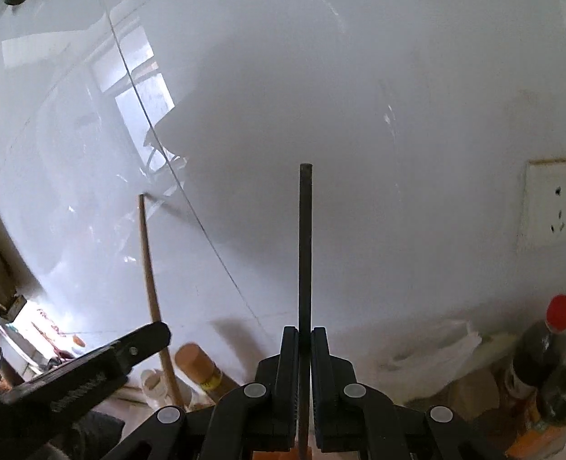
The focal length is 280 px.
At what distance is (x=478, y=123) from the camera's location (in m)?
0.14

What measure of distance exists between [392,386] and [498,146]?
0.25 metres

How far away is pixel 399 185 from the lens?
0.588 feet

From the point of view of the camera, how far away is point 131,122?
0.18 metres

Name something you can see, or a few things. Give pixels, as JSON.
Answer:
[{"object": "red-capped bottle", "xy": [546, 341]}, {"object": "wooden chopstick", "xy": [149, 268]}, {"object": "black chopstick", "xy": [306, 250]}]

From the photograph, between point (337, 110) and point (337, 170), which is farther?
point (337, 170)

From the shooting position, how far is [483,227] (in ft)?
0.59

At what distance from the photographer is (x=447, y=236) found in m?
0.19

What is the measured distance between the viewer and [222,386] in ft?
0.87

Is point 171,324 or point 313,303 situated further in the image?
point 171,324

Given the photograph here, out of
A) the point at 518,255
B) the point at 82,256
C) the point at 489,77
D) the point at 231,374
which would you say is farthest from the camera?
the point at 231,374

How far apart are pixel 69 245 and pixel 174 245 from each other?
0.16 m

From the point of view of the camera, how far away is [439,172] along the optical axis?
0.17 m

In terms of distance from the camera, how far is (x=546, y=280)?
18.9cm

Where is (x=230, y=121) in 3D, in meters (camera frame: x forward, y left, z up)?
(0.174, 0.036, 0.072)

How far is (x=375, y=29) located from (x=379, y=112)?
0.180 ft

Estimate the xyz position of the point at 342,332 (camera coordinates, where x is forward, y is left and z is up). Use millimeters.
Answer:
(267, -60, -103)

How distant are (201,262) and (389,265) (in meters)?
0.16
